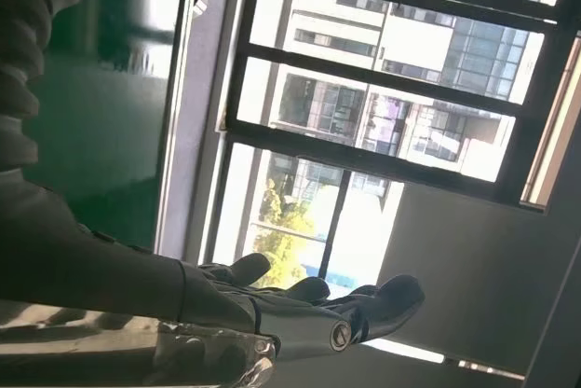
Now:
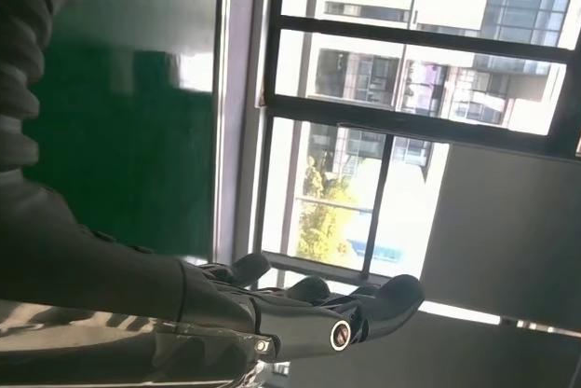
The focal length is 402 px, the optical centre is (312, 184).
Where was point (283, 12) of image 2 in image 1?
[252, 39]
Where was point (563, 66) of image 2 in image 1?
[512, 119]
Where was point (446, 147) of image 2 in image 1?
[402, 183]
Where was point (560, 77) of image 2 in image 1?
[510, 127]
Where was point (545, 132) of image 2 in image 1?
[493, 179]
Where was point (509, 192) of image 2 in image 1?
[458, 232]
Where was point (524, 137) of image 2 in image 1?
[474, 182]
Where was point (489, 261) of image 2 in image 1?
[436, 298]
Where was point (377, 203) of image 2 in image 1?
[331, 232]
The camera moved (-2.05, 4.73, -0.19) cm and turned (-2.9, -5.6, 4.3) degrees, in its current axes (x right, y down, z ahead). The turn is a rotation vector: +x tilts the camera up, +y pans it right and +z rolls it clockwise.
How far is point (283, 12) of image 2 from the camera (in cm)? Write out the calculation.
Same point in image 1: (252, 39)
Lens distortion: small
With the camera's turn undone = (252, 39) rotated by (2.9, 5.6, -4.3) degrees = (279, 21)
Disparity in y = 21 - 12 = 9 px, too small to triangulate
Depth ≈ 248.4 cm
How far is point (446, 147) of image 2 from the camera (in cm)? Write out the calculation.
Same point in image 1: (402, 183)
Lens distortion: small
With the camera's turn undone = (402, 183) rotated by (2.9, 5.6, -4.3) degrees = (443, 154)
Disparity in y = 154 - 147 = 7 px, too small to triangulate
Depth ≈ 241.4 cm
